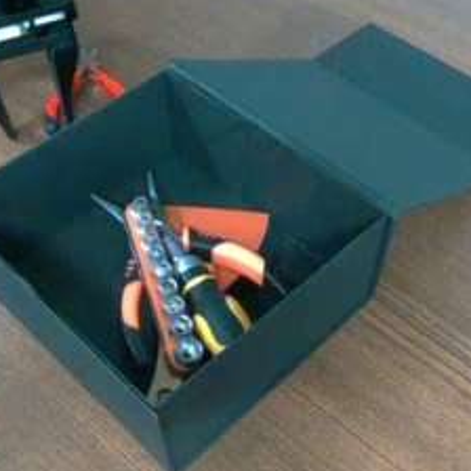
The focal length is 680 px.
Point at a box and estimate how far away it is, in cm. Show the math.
Location: (329, 139)
Edge pixels: (155, 78), (361, 306)
Size in the image = sqrt((361 - 155)**2 + (306 - 78)**2) = 307 px
Physical size ~ 21.2 cm
Distance = focal length * physical size / size in the image = 680 * 21.2 / 307 = 47.0 cm
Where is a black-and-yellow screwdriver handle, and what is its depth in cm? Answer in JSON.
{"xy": [221, 316], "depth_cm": 40.2}
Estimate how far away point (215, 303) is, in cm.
40.8
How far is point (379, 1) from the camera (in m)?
0.655
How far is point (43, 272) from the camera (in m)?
0.473
